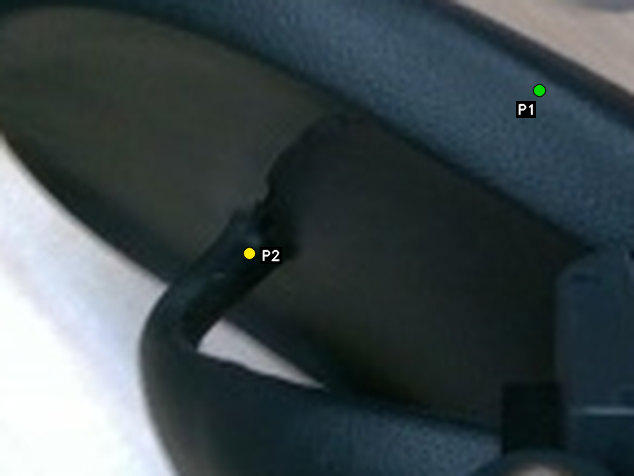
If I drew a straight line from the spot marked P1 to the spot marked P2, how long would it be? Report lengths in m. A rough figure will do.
Approximately 0.09 m.

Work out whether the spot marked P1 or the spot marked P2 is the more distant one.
It would be the spot marked P2.

